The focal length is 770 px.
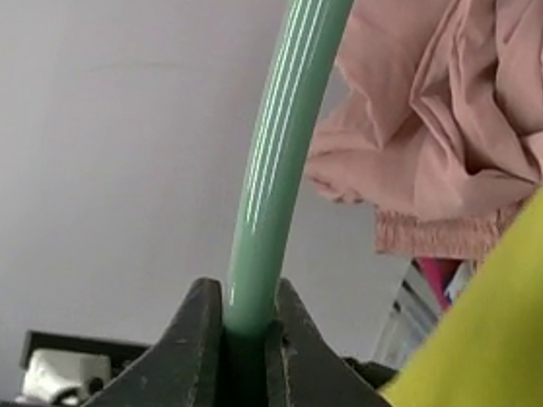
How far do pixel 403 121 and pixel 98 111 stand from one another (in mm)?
330

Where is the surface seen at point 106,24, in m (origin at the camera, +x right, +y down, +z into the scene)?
(-0.157, -0.170, 0.718)

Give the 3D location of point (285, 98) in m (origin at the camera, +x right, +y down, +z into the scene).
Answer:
(0.002, -0.014, 0.100)

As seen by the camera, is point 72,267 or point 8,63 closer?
point 8,63

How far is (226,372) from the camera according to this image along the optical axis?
9.6cm

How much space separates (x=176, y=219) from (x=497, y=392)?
68.1cm

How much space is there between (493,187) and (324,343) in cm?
41.4

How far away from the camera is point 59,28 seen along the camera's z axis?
0.710 meters

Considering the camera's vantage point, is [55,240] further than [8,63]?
Yes

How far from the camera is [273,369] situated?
3.90 inches

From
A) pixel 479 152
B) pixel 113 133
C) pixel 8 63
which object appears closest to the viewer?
pixel 479 152

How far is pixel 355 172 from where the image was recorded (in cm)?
60.7

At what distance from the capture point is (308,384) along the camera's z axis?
0.304 feet

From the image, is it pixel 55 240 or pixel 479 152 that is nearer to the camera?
pixel 479 152

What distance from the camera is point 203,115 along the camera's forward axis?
0.775 metres

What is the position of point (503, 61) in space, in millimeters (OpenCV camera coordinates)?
(153, -94, 502)

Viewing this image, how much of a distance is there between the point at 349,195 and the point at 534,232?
0.488m

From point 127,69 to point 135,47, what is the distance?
0.023 metres

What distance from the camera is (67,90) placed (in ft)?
2.410

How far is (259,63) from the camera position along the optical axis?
765 millimetres

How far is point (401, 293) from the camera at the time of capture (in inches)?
35.84

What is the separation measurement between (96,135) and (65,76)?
2.58 inches

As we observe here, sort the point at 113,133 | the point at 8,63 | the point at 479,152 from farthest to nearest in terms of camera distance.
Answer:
1. the point at 113,133
2. the point at 8,63
3. the point at 479,152
